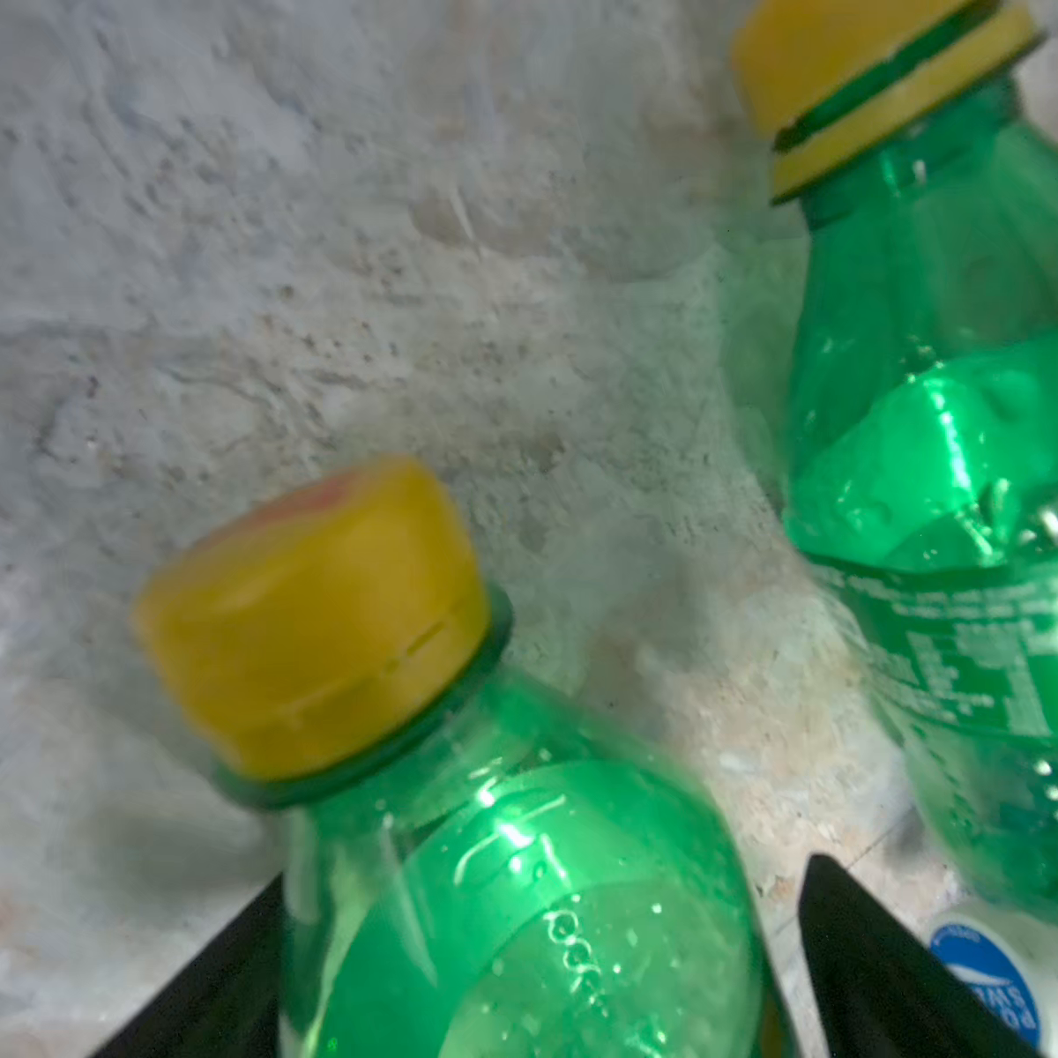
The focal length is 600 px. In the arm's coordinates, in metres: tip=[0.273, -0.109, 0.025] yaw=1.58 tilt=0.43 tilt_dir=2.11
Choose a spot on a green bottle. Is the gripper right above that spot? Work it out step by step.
Green bottle: pixel (1044, 512)
Where the gripper would land: (519, 804)
Gap right in the picture ≈ 0.050 m
Gap up in the picture ≈ 0.059 m
Picture right, in the arm's axes = (cos(yaw), sin(yaw)) = (cos(1.58), sin(1.58)) = (-0.009, 1.000)
Picture up, in the arm's axes = (-sin(yaw), cos(yaw)) = (-1.000, -0.009)
Move = gap right * picture right + gap up * picture up = 0.050 * (-0.009, 1.000) + 0.059 * (-1.000, -0.009) = (-0.059, 0.049) m
New position = tip + move = (0.273, -0.109) + (-0.059, 0.049) = (0.214, -0.060) m
Distance to move = sqrt((-0.059)^2 + 0.049^2) = 0.077 m
Lined up (within 0.02 m)? 0.077 >= 0.02, so no
